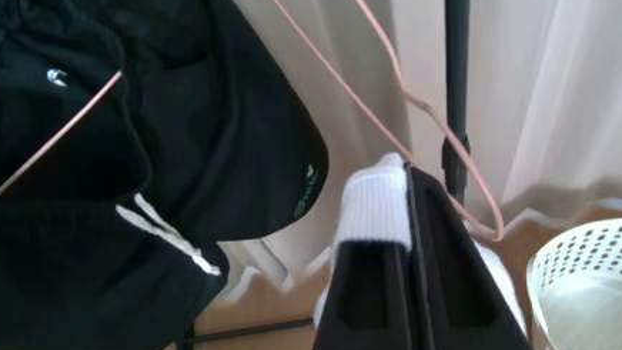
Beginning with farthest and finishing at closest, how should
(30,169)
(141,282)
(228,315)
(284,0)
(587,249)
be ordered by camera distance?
(228,315) → (587,249) → (284,0) → (141,282) → (30,169)

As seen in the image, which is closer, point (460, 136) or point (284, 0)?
point (460, 136)

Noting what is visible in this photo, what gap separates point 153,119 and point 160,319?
0.909 ft

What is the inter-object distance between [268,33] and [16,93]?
0.361 metres

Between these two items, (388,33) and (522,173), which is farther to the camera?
(522,173)

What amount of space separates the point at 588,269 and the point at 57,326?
1.170m

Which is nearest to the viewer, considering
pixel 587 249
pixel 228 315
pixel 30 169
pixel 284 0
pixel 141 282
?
pixel 30 169

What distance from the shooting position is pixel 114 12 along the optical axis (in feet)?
1.515

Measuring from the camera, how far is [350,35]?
0.721 metres

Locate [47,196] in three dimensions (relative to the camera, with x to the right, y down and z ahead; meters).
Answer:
(-0.242, 0.021, 0.460)

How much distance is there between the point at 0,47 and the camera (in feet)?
1.401

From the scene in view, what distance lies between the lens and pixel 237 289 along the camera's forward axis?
144.0cm

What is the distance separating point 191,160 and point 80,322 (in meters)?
0.204

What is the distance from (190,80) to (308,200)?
31.9cm

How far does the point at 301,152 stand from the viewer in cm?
71.4

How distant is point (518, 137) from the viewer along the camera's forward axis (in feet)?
3.044

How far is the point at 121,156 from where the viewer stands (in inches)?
19.51

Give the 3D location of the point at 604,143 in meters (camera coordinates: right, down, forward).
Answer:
(0.641, -0.071, 0.958)

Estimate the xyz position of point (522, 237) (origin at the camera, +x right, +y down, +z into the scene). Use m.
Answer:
(0.622, 0.183, 1.303)

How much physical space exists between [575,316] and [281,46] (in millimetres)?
999

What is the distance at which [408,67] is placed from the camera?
0.729 meters

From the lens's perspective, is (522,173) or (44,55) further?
(522,173)

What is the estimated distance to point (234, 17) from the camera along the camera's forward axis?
22.55 inches
